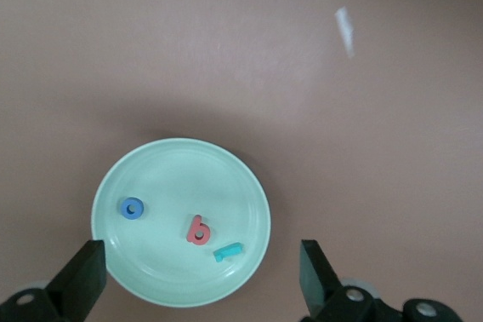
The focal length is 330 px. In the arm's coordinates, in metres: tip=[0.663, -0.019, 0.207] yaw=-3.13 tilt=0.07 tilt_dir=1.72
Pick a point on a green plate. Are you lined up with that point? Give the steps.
Green plate: at (183, 178)
Where the gripper would land: (213, 150)
Offset right in the picture ≈ -0.035 m
Offset up in the picture ≈ -0.037 m
Picture right, in the arm's axes = (cos(yaw), sin(yaw)) = (cos(-3.13), sin(-3.13)) = (-1.000, -0.012)
Picture up, in the arm's axes = (-sin(yaw), cos(yaw)) = (0.012, -1.000)
Move = offset right × picture right + offset up × picture up = -0.035 × (-1.000, -0.012) + (-0.037) × (0.012, -1.000) = (0.035, 0.037) m
Target = tip + move = (0.663, -0.019) + (0.035, 0.037) = (0.698, 0.018) m
Distance to move = √(0.035² + 0.037²) = 0.051 m
Lined up (within 0.02 m)? 0.051 ≥ 0.02, so no
